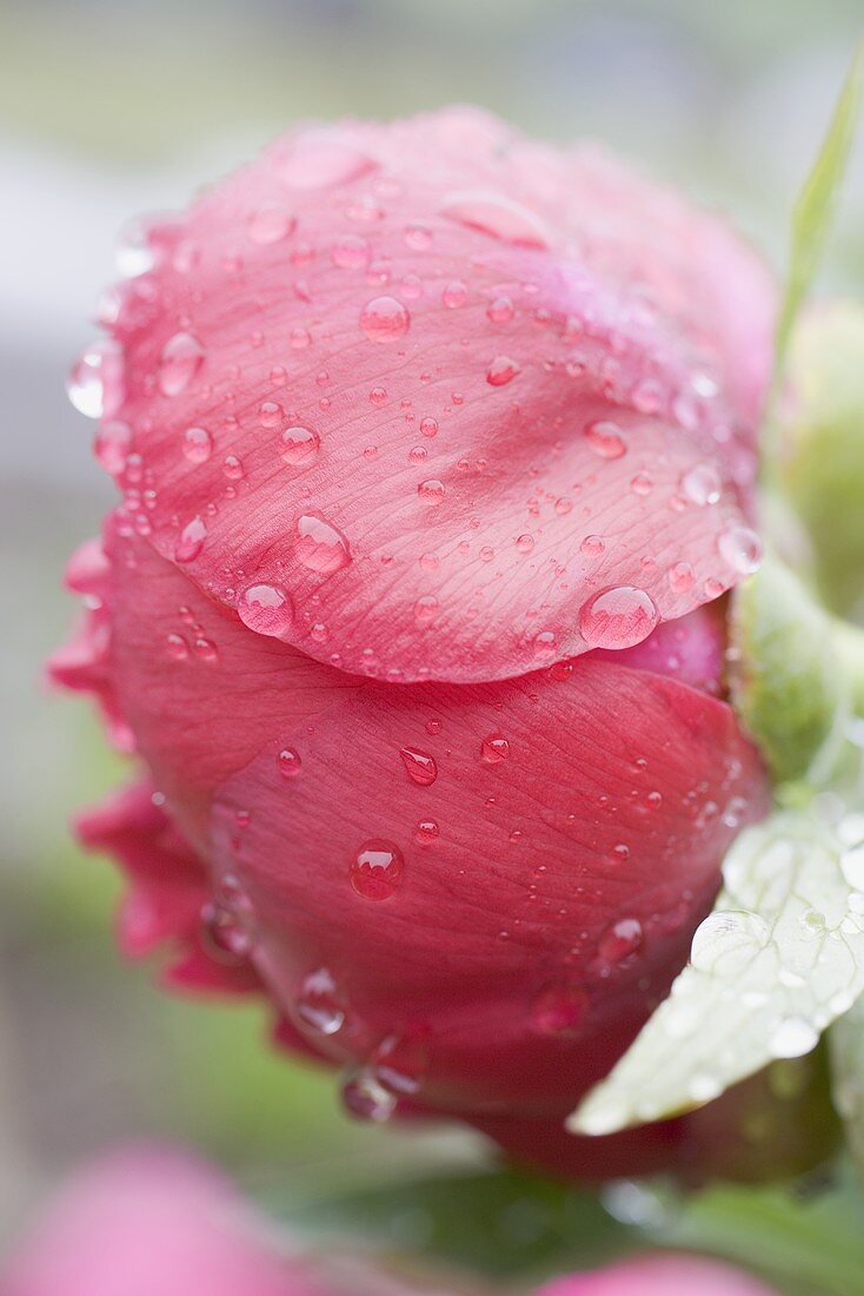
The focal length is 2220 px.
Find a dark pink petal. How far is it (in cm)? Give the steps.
Position in the image: (443, 398)
Endpoints: (127, 377), (755, 424)
Size in the image = √((755 - 127)² + (424 - 377)²) = 630 px
True size ≈ 3.7 cm
Depth = focal length × true size / size in the image = 2220 × 3.7 / 630 = 13.0 cm
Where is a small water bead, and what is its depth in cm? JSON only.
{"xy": [497, 218], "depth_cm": 13.5}
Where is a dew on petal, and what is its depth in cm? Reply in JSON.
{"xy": [618, 617], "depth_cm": 12.7}
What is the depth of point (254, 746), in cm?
13.1
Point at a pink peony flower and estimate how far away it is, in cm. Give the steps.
Position in the image: (426, 600)
Endpoints: (418, 118), (450, 1113)
Size in the image = √((450 - 418)² + (1113 - 118)²) = 996 px
True size ≈ 5.9 cm
Depth = focal length × true size / size in the image = 2220 × 5.9 / 996 = 13.2 cm
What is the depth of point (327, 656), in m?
0.126
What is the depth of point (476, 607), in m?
0.125
